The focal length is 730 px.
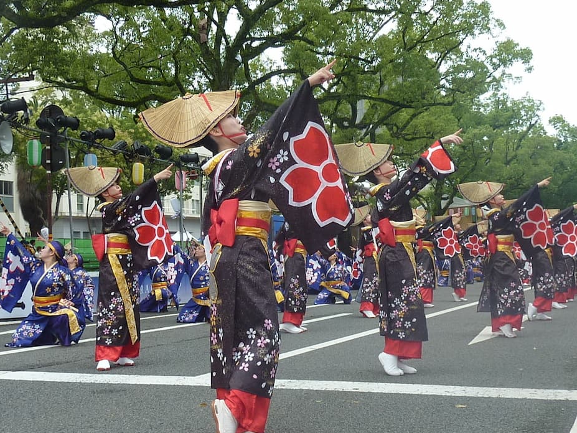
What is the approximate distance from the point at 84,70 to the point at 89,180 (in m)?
10.3

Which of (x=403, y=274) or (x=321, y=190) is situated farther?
(x=403, y=274)

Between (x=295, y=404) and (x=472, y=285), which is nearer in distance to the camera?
(x=295, y=404)

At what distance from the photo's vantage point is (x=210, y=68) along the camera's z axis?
60.0ft

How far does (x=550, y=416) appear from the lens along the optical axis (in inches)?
173

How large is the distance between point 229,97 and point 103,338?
3.45 meters

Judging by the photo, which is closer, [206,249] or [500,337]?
[206,249]

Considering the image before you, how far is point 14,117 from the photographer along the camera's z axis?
13.1 m

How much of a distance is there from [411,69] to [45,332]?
49.0 ft

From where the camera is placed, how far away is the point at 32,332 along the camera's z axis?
352 inches

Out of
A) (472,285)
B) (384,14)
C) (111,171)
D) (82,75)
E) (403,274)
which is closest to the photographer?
(403,274)

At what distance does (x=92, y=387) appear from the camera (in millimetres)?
5757

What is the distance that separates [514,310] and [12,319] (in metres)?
9.38

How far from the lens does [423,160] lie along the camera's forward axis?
232 inches

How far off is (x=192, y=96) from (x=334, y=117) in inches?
803

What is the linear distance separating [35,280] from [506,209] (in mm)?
6058

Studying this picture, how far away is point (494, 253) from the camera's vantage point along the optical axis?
9.36m

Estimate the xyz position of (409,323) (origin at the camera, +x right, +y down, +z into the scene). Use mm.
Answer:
(1020, 907, 6155)

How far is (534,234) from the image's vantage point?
10.3 meters

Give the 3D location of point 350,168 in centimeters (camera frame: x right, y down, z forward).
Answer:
(56, -43, 651)

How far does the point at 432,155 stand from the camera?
586cm

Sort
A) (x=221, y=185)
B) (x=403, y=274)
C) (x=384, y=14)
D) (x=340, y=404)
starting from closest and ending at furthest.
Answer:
(x=221, y=185), (x=340, y=404), (x=403, y=274), (x=384, y=14)

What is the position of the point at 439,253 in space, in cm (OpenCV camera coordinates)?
(376, 92, 1820)
